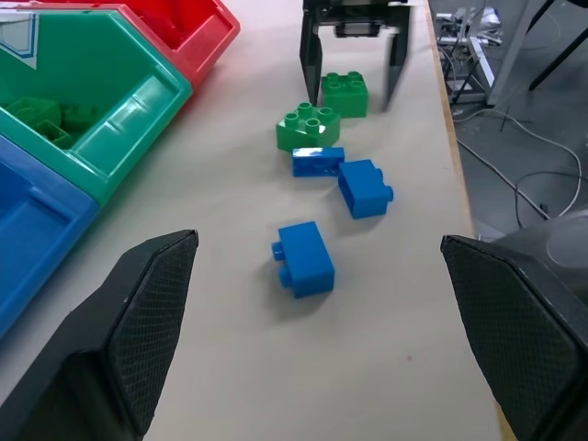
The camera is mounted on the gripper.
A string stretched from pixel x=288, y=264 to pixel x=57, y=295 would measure 12cm.
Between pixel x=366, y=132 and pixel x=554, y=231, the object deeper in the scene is pixel x=554, y=231.
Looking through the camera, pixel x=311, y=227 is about 18cm away.
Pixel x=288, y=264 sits 17cm from the camera.
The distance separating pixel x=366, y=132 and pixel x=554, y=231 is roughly 24cm.
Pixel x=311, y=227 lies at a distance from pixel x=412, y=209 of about 6cm.
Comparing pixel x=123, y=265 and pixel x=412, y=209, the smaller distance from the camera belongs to pixel x=123, y=265.
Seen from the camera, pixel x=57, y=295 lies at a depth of 18cm.
